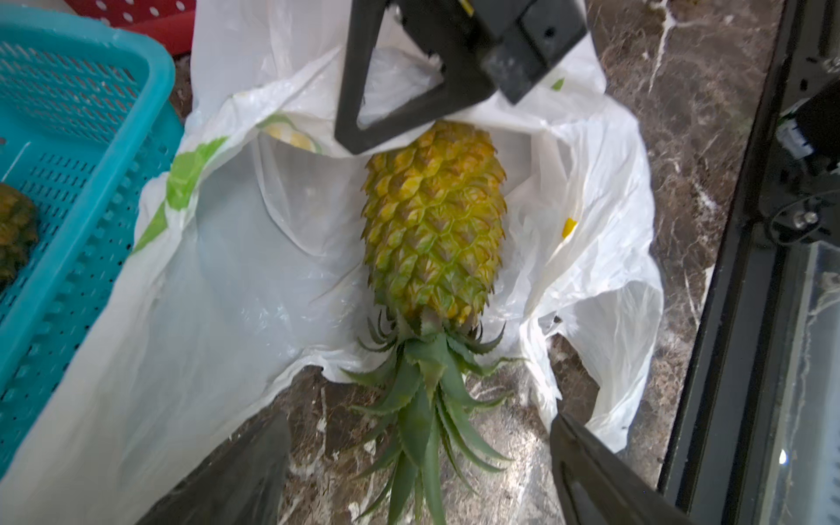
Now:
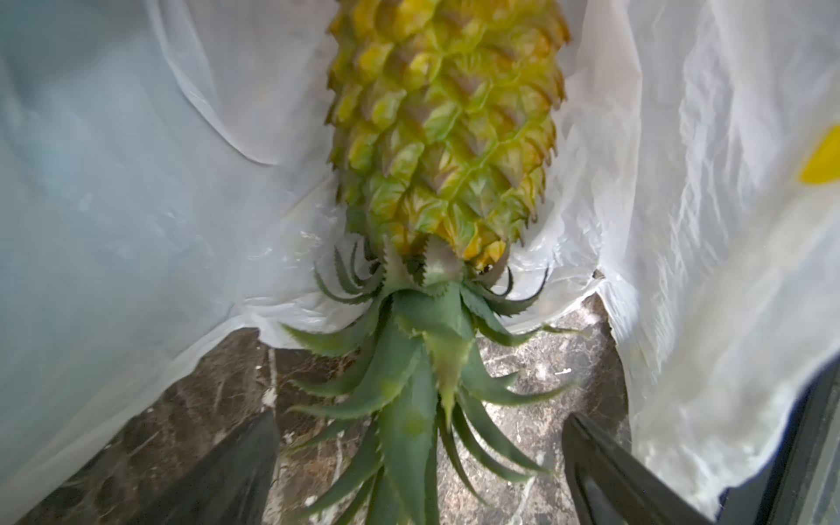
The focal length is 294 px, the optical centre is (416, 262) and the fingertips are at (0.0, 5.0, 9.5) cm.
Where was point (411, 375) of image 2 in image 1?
[416, 391]
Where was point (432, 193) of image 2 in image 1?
[423, 282]
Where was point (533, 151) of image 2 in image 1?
[483, 251]
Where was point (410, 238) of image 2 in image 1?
[413, 307]
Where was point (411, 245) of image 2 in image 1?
[414, 311]
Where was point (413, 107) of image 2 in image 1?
[410, 238]
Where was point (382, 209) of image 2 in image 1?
[395, 291]
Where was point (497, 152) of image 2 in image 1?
[460, 256]
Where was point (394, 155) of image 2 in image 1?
[401, 262]
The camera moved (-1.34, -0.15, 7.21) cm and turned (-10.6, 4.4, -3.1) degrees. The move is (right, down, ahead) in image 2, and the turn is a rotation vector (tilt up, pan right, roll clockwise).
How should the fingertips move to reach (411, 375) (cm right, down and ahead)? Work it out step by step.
Same point in image 1: (416, 391)
Lens distortion: small, but non-square pixels can throw off triangulation
Depth ~ 9.2 cm
Right of the camera ~ -0.1 cm
Down from the camera ~ 3.3 cm
From the fingertips = (right, down, depth) - fingertips = (-0.1, 3.3, 9.2) - (0.0, 5.0, 9.5) = (-0.1, -1.7, -0.3) cm
If I closed now, would that point be between the fingertips? maybe
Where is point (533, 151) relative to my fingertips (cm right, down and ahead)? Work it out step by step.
Same point in image 1: (483, 251)
Lens distortion: small
Corrected for the turn = (483, 251) rotated by (10.6, -4.4, 3.1) degrees = (463, 199)
Parallax in x = 463 - 533 = -70 px
Pixels from centre = 463 - 416 = 47 px
Depth = (focal length * move right - pixels from centre * move ahead) / parallax = (294 * (-1.34) - 47 * 7.21) / (-70) = (-393.96 - 338.87) / (-70) = -732.83 / (-70) = 10.5 cm
Right of the camera ~ 4.2 cm
Down from the camera ~ -3.7 cm
From the fingertips = (right, down, depth) - fingertips = (4.2, -3.7, 10.5) - (0.0, 5.0, 9.5) = (4.2, -8.7, 1.0) cm
If I closed now, would that point be between the fingertips? no
